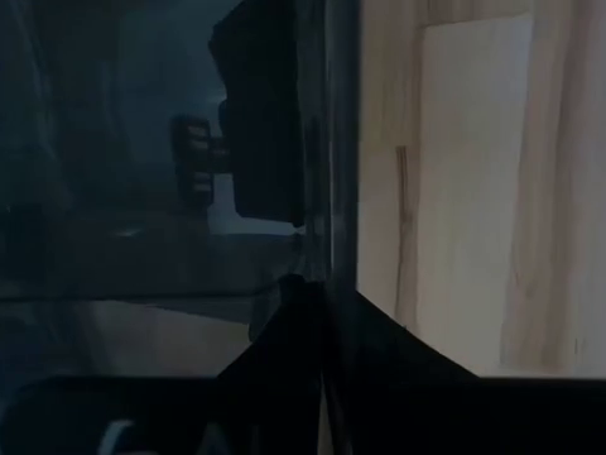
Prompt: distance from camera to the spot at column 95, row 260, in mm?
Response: approx. 190 millimetres

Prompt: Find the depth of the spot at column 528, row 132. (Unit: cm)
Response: approx. 17.7 centimetres

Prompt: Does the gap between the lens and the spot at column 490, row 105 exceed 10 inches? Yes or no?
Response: no

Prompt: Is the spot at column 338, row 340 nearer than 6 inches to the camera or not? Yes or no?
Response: yes

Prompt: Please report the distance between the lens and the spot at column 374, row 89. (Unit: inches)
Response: approx. 7.3 inches

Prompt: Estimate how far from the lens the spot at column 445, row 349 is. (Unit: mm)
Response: approx. 225 millimetres

